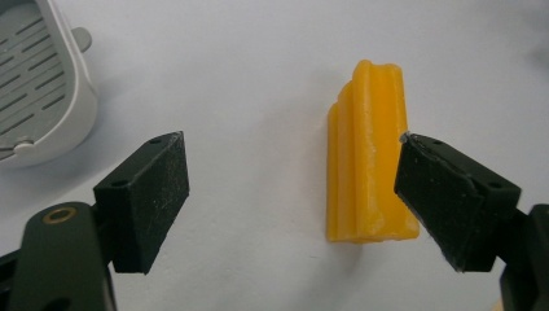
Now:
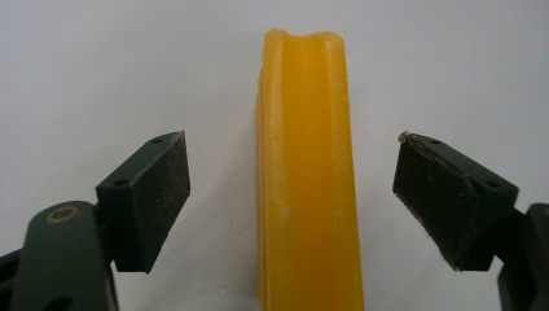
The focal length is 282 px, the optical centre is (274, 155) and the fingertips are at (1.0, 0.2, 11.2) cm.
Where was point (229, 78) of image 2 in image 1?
[311, 98]
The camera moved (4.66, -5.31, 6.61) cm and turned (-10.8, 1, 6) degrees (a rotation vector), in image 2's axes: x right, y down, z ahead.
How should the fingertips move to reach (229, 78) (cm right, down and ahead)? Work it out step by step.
Match in image 1: (311, 98)
Lens distortion: small
With the camera's turn undone = (311, 98) rotated by (10.8, -1, -6) degrees = (299, 36)
Disparity in x = 299 - 229 = 70 px
Pixels from centre = 299 - 274 = 25 px
Depth = (focal length * move right - pixels from centre * move ahead) / disparity = (282 * 4.66 - 25 * 6.61) / 70 = (1314.12 - 165.25) / 70 = 1148.87 / 70 = 16.4 cm
Right of the camera = (x - centre x) * depth / focal length = (229 - 274) * 16.4 / 282 = -2.6 cm
Down from the camera = (y - centre y) * depth / focal length = (78 - 155) * 16.4 / 282 = -4.5 cm
Offset = (right, down, depth) - fingertips = (-2.6, -4.5, 16.4) - (1.0, 0.2, 11.2) = (-3.6, -4.7, 5.2) cm
Would closing now pinch that exact spot? no
